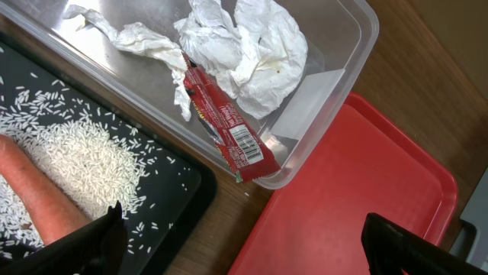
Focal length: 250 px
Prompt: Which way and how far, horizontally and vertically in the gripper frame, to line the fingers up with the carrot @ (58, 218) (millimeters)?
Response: left: 165; down: 88

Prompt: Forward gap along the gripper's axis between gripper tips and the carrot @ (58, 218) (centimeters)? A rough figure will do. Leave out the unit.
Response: 9

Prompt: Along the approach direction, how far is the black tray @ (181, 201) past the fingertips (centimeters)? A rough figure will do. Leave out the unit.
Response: 15

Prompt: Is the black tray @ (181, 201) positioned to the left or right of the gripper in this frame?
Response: left

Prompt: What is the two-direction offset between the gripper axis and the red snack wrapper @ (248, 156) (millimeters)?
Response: right: 4; down: 24

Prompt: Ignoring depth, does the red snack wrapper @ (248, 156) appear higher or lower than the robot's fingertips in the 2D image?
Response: higher

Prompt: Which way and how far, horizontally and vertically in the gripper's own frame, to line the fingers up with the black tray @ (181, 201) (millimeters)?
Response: left: 70; down: 114

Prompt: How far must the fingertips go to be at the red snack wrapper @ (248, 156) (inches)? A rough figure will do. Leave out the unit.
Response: 4

